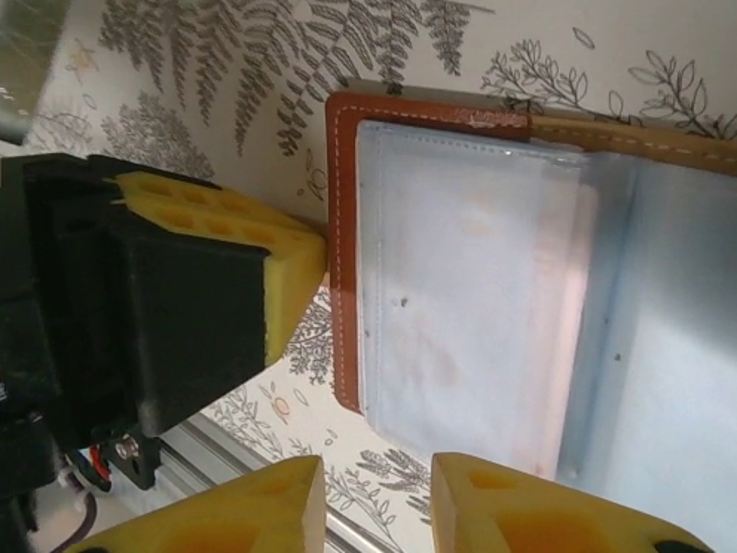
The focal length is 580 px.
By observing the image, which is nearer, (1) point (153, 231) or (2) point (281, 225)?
(1) point (153, 231)

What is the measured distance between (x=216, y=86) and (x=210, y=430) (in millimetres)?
165

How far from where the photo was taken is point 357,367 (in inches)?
7.53

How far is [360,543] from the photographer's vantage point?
0.766 ft

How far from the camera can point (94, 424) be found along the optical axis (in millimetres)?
151

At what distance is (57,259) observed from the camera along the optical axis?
13.1cm

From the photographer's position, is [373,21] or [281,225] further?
[281,225]

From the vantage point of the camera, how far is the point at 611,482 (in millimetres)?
139

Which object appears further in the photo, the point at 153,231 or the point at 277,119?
the point at 277,119

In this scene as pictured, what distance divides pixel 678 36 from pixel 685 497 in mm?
97

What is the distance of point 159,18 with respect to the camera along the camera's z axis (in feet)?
0.639

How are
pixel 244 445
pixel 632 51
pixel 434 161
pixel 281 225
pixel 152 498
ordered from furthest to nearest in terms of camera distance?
pixel 152 498 → pixel 244 445 → pixel 281 225 → pixel 434 161 → pixel 632 51

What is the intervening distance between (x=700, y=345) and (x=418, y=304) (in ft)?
0.224

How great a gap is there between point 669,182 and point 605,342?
0.118ft

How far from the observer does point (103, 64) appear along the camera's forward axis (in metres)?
0.225

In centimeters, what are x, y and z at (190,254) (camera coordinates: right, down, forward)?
(-4.1, -0.5, 13.3)

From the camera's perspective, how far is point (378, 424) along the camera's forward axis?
0.637ft

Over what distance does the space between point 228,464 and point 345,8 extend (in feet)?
0.708

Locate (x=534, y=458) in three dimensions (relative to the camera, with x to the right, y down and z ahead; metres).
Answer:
(0.043, 0.047, 0.150)

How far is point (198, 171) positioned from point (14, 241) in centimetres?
10.5

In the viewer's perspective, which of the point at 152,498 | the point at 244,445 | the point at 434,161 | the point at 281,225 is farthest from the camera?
the point at 152,498

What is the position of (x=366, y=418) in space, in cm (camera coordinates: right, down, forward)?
(-0.1, 4.8, 19.8)

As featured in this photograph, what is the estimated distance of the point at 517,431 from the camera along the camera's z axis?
0.490 ft
